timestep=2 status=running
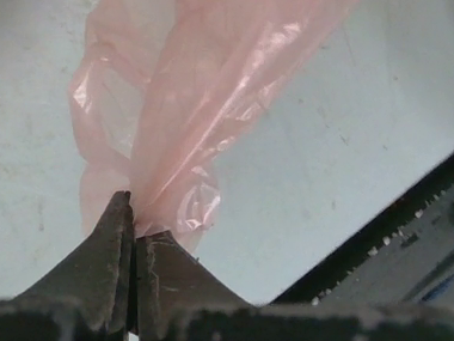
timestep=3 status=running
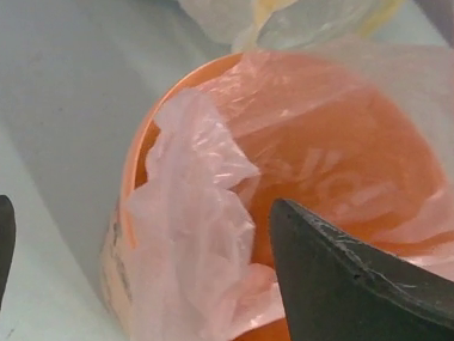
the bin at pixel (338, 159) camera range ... 16.4 inches
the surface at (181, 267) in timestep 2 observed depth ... 3.7 inches
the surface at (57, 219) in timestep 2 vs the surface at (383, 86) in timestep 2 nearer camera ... the surface at (57, 219) in timestep 2
